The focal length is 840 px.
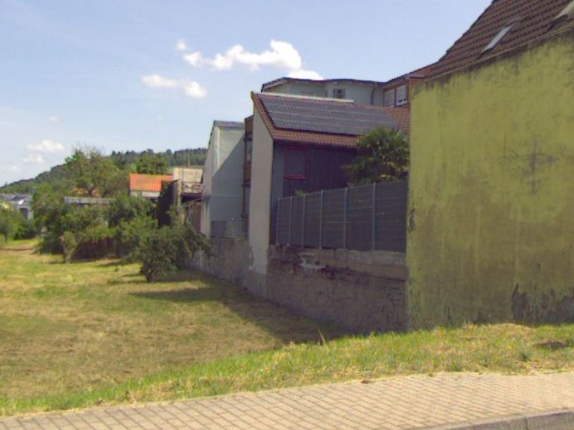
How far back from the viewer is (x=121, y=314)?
2962cm

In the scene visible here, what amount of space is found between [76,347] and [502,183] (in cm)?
1220

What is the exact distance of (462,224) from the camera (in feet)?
57.3

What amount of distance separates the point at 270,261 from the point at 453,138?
17480 mm

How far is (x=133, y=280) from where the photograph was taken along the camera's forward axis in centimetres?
4262

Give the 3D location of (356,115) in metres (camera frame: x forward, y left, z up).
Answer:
(38.99, -3.29, 4.45)

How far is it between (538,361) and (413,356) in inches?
55.5

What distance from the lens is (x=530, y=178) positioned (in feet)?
49.0

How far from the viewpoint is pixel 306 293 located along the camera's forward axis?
28.9 metres

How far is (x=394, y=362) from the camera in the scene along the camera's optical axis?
752 centimetres

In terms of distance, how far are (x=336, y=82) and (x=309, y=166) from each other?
38.3 ft

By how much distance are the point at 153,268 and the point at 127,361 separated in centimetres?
3349

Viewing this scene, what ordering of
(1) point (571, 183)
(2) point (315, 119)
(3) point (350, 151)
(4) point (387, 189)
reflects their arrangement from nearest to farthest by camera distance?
(1) point (571, 183)
(4) point (387, 189)
(3) point (350, 151)
(2) point (315, 119)

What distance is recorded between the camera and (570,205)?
45.0 feet

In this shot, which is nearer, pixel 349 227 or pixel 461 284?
pixel 461 284

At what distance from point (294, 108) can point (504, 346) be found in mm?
29842

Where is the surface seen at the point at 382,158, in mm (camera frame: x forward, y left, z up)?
(33517, -3840, 2184)

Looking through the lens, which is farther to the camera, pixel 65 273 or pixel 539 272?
pixel 65 273

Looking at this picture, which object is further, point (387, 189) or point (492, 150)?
point (387, 189)

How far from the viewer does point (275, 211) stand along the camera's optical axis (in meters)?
35.6

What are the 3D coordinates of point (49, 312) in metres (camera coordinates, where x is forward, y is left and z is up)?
(30.88, 8.68, -3.42)

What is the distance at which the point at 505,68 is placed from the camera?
15.9 metres

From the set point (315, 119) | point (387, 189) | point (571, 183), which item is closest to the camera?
point (571, 183)
